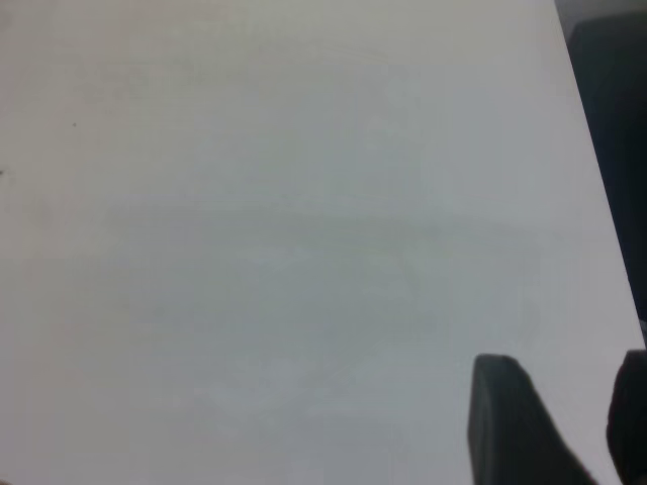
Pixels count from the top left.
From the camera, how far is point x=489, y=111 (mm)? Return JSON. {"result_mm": 587}
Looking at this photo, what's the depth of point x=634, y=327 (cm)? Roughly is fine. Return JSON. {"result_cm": 48}
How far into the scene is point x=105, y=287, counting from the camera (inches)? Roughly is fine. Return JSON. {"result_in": 19}
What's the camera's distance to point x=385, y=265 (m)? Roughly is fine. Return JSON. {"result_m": 0.50}
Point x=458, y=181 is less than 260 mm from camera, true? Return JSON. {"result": false}
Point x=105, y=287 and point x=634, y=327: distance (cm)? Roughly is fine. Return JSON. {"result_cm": 41}
